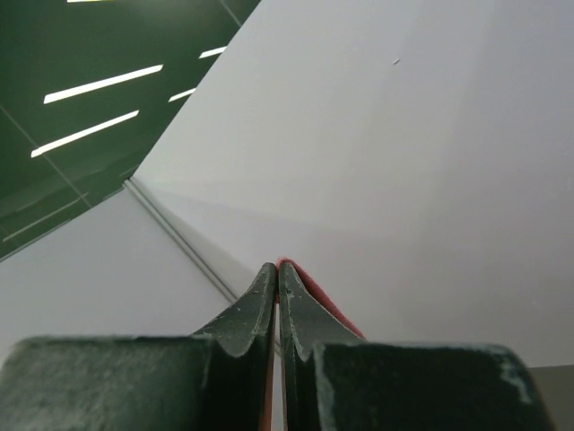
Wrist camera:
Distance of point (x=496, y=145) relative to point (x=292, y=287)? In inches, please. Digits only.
22.4
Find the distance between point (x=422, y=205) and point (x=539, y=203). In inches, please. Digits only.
7.3
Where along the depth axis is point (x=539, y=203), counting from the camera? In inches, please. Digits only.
22.5
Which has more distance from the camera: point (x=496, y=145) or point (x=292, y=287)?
point (x=496, y=145)
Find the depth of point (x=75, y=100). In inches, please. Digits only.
96.5
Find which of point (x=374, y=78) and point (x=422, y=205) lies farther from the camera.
point (x=422, y=205)
